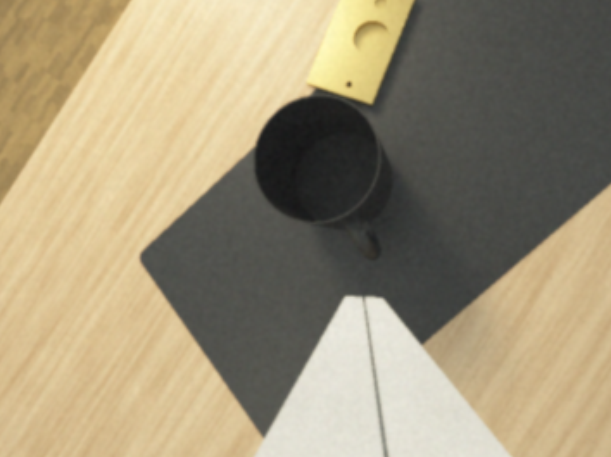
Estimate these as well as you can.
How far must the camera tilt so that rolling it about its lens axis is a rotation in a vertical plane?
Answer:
75°
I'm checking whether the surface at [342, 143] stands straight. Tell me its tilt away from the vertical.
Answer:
89°
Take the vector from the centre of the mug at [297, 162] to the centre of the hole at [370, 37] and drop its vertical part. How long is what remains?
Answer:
11.7 centimeters
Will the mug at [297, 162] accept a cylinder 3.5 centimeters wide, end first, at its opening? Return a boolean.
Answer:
true
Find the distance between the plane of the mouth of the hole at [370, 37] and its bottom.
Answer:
0.7 centimeters
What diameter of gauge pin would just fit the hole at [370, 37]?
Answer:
2.9 centimeters
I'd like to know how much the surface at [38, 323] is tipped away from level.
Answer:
0°
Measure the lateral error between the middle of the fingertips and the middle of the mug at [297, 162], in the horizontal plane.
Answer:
8.4 centimeters
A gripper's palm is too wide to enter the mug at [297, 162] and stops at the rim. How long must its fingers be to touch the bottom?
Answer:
9.2 centimeters
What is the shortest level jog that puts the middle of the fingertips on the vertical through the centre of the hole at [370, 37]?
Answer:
18.6 centimeters
